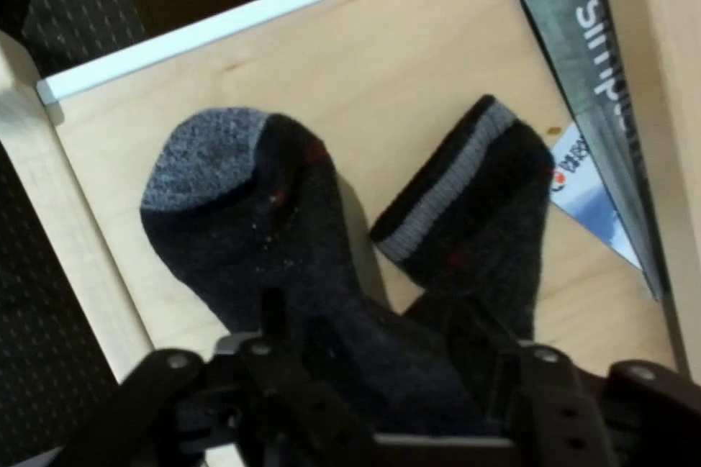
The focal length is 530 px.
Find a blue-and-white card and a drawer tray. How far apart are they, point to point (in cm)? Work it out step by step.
Blue-and-white card: at (585, 206), depth ≈ 23.2 cm
Drawer tray: at (379, 80), depth ≈ 21.3 cm
Difference across the image ≈ 10.6 cm
Depth difference = 23.2 − 21.3 = 1.9 cm
Distance = √(difference across the image² + depth difference²) = √(10.6² + 1.9²) = 10.8 cm
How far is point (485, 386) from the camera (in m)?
0.147
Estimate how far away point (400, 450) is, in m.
0.094
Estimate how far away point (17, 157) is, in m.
0.196
